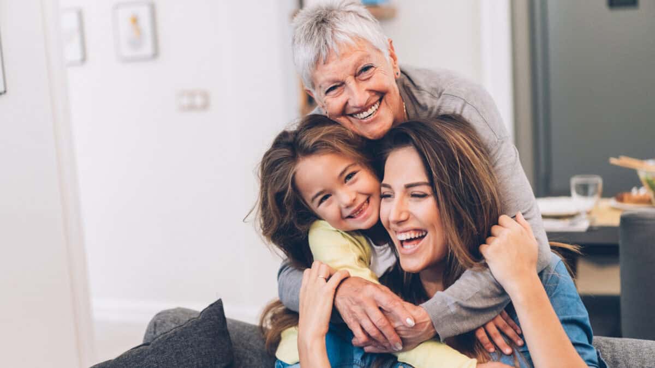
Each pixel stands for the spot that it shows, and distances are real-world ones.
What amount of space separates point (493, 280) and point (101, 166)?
124 inches

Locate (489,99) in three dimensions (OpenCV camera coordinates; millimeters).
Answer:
(376, -196, 1581)

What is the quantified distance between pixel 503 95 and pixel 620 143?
0.72 meters

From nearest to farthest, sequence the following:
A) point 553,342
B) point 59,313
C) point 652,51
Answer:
point 553,342
point 59,313
point 652,51

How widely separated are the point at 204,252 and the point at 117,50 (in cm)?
126

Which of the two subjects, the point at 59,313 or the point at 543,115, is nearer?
the point at 59,313

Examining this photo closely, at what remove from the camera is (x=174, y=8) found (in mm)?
3766

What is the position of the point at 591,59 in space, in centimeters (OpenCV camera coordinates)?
(145, -69, 376)

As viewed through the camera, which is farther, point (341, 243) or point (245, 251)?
point (245, 251)

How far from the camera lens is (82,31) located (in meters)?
3.95

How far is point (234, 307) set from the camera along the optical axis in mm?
3879

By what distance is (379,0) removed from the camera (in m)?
3.69

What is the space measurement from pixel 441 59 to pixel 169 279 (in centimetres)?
203

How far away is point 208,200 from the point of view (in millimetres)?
3859

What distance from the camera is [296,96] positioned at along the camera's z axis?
12.1 feet

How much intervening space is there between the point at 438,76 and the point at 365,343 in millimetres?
667

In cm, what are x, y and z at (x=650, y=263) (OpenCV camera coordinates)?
(89, 22, 188)

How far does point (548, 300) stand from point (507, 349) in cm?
15

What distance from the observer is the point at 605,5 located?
12.1 ft

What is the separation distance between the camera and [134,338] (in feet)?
12.2

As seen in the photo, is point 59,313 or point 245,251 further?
point 245,251

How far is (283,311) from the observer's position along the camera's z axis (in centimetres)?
168

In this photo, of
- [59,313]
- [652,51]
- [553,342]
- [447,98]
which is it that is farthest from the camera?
[652,51]
